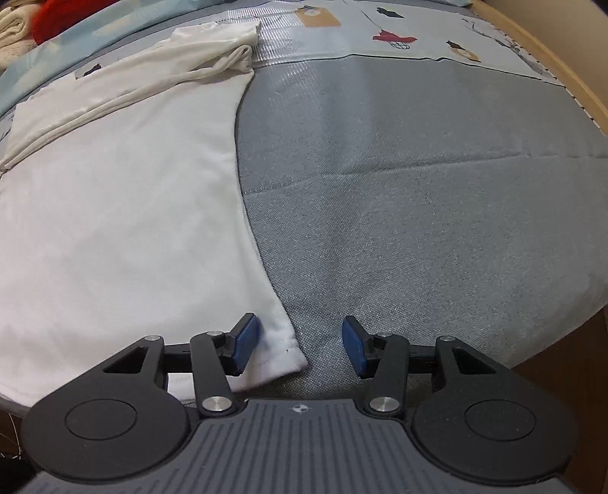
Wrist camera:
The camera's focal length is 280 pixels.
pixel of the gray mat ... (418, 189)
